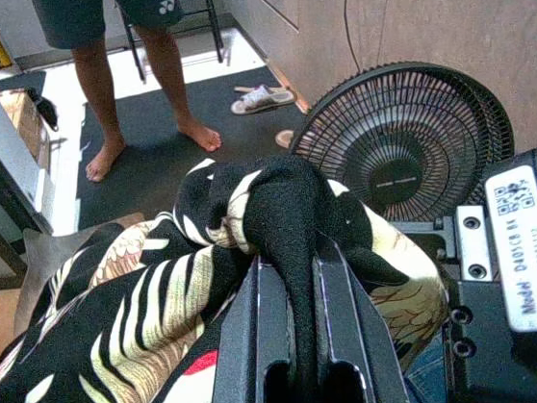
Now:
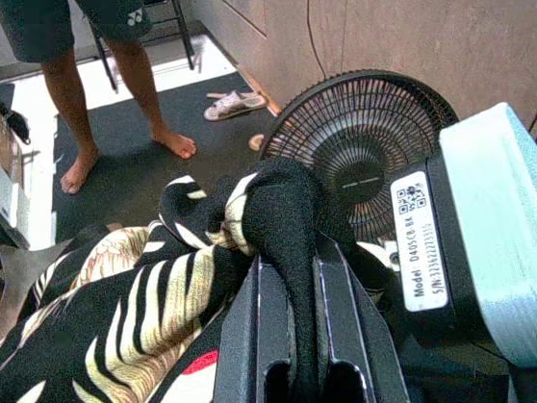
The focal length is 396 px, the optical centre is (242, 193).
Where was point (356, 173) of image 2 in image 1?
[392, 172]
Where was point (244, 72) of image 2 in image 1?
[274, 66]
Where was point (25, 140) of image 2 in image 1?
[53, 127]
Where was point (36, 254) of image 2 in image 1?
[58, 240]
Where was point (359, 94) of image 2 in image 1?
[395, 89]
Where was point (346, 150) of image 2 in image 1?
[381, 148]
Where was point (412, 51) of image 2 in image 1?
[456, 46]
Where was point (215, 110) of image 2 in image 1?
[242, 103]
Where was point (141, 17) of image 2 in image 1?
[173, 6]
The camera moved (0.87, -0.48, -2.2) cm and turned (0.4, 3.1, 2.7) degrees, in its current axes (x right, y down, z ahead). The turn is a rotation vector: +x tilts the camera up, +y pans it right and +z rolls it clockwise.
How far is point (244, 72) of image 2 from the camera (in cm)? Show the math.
In image 1: (274, 66)
Lens distortion: small
With the camera's turn undone = (274, 66) rotated by (-0.4, -3.1, -2.7) degrees = (247, 68)
Parallax in y = 68 - 72 = -4 px, too small to triangulate
Depth: about 148.9 cm
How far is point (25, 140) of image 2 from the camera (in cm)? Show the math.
In image 1: (53, 127)
Lens distortion: small
With the camera's turn undone = (53, 127) rotated by (-0.4, -3.1, -2.7) degrees = (23, 138)
Parallax in x = 23 - 25 = -2 px, too small to triangulate
Depth: about 126.8 cm
